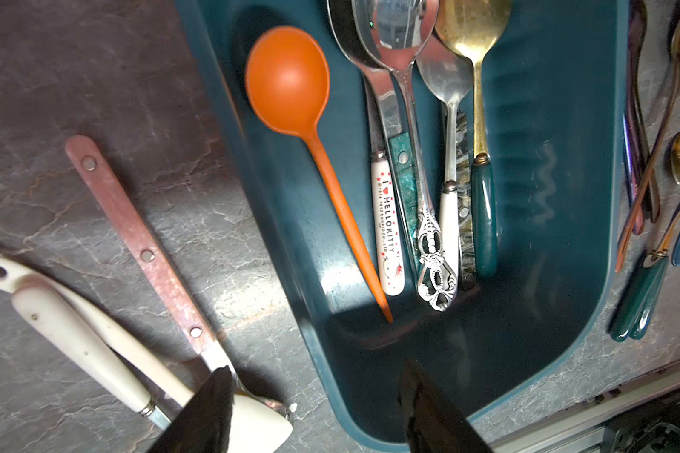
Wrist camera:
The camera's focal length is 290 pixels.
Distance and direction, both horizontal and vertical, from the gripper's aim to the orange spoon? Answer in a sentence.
In the wrist camera view, aligning the jaws with the orange spoon takes a move of 1.3 cm to the left and 8.5 cm up.

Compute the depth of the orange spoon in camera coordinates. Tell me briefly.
The depth at the orange spoon is 13.2 cm.

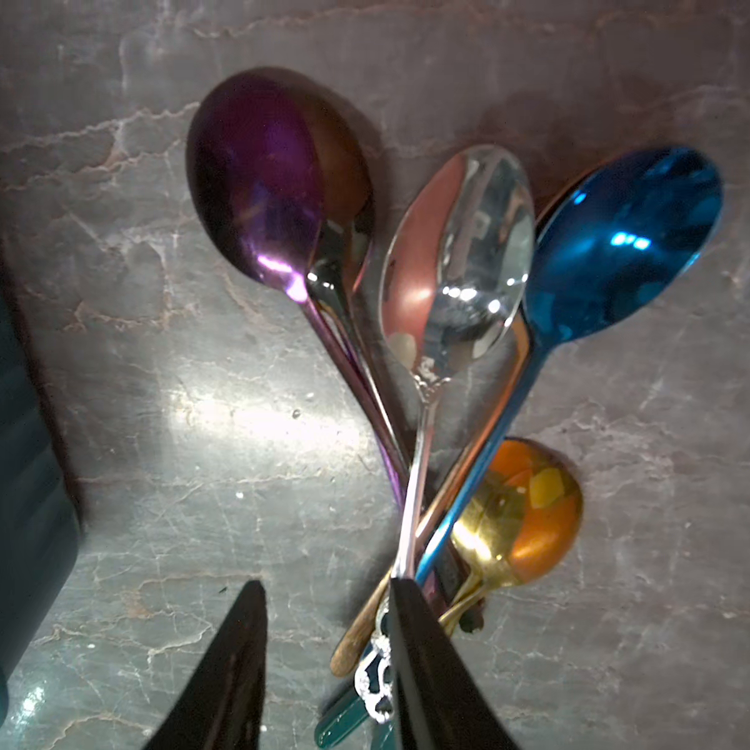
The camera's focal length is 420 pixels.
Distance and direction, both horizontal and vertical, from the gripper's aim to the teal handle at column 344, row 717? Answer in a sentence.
In the wrist camera view, aligning the jaws with the teal handle at column 344, row 717 takes a move of 0.8 cm to the right and 14.6 cm down.

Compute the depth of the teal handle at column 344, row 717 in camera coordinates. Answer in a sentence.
The depth at the teal handle at column 344, row 717 is 20.5 cm.

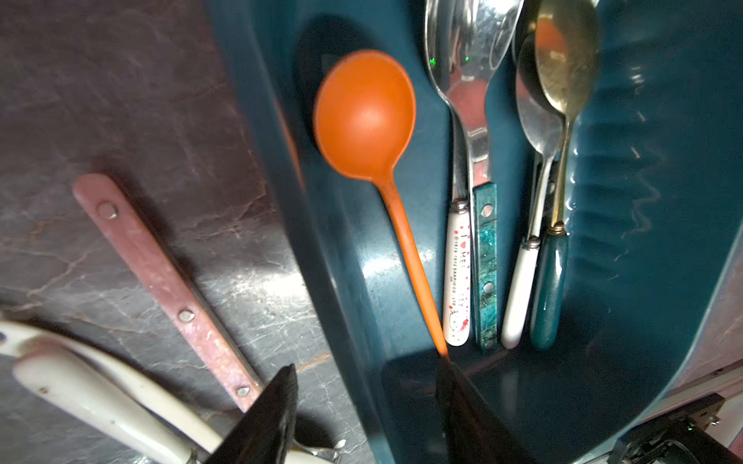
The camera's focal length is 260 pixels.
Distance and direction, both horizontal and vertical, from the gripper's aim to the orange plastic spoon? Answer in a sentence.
In the wrist camera view, aligning the jaws with the orange plastic spoon takes a move of 0.1 cm to the left and 8.4 cm up.

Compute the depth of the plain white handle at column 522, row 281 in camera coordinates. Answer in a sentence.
The depth at the plain white handle at column 522, row 281 is 15.2 cm.

